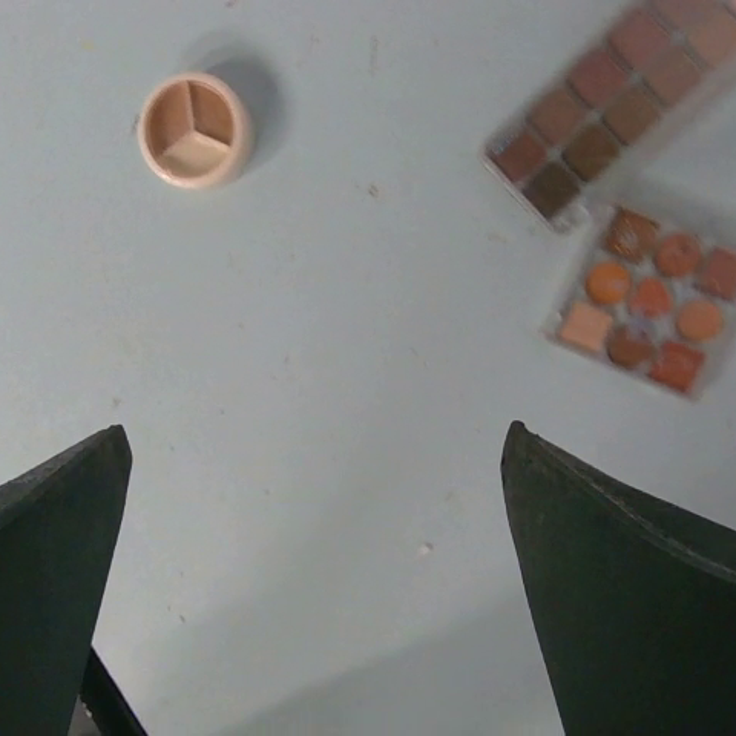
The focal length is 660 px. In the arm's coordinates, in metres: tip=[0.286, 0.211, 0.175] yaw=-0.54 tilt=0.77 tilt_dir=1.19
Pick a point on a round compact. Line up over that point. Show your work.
Round compact: at (193, 123)
Where the gripper would land: (369, 359)
Offset right in the picture ≈ -0.077 m
Offset up in the picture ≈ 0.104 m
Picture right, in the arm's axes = (cos(yaw), sin(yaw)) = (cos(-0.54), sin(-0.54)) = (0.858, -0.514)
Picture up, in the arm's axes = (-sin(yaw), cos(yaw)) = (0.514, 0.858)
Move = offset right × picture right + offset up × picture up = -0.077 × (0.858, -0.514) + 0.104 × (0.514, 0.858) = (-0.013, 0.129) m
Goal = tip + move = (0.286, 0.211) + (-0.013, 0.129) = (0.273, 0.340) m
Length of the move = √((-0.013)² + 0.129²) = 0.130 m
Lined up already (within 0.02 m)? 0.130 ≥ 0.02, so no
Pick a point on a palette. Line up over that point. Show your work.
Palette: at (669, 279)
Where the gripper would land: (369, 359)
Offset right in the picture ≈ 0.127 m
Offset up in the picture ≈ 0.037 m
Picture right, in the arm's axes = (cos(yaw), sin(yaw)) = (cos(-0.54), sin(-0.54)) = (0.858, -0.514)
Picture up, in the arm's axes = (-sin(yaw), cos(yaw)) = (0.514, 0.858)
Move = offset right × picture right + offset up × picture up = 0.127 × (0.858, -0.514) + 0.037 × (0.514, 0.858) = (0.128, -0.034) m
Goal = tip + move = (0.286, 0.211) + (0.128, -0.034) = (0.414, 0.177) m
Length of the move = √(0.128² + (-0.034)²) = 0.132 m
Lined up already (within 0.02 m)? 0.132 ≥ 0.02, so no
